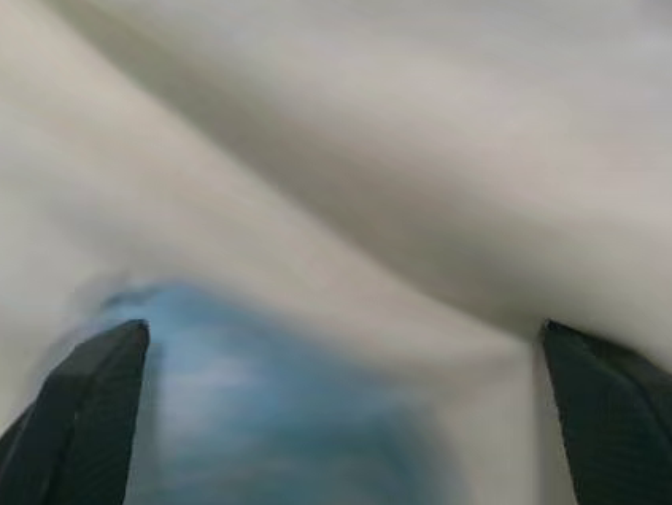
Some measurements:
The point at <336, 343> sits 4.2 inches from the camera.
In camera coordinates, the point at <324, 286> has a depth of 4.3 inches.
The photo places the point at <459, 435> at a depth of 4.2 inches.
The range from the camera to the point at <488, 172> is 3.8 inches.
